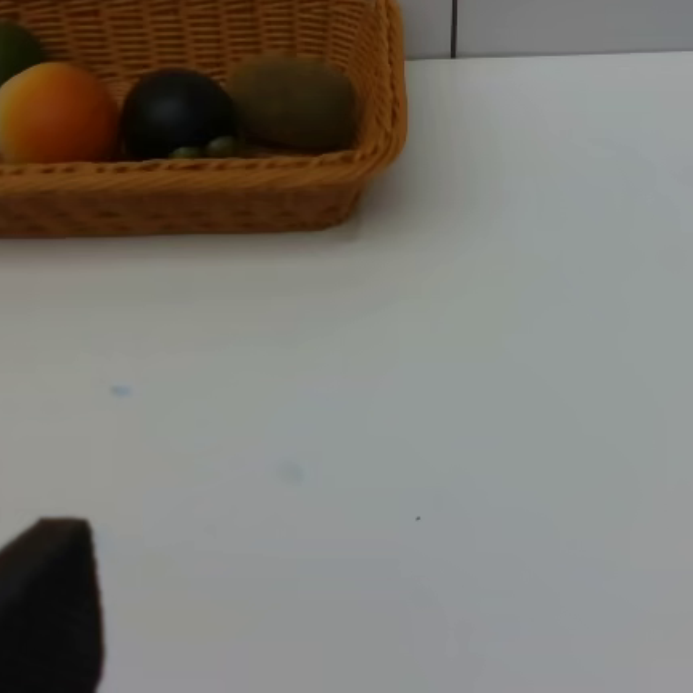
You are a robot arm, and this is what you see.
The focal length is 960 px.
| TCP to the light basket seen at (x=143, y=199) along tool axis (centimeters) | 39.7 |
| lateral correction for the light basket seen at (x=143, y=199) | left |
